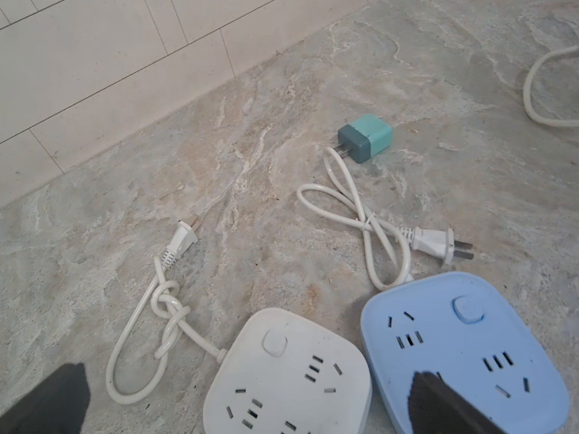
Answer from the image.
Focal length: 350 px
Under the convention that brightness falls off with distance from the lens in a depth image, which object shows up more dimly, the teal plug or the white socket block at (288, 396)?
the teal plug
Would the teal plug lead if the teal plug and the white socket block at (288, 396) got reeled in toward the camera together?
no
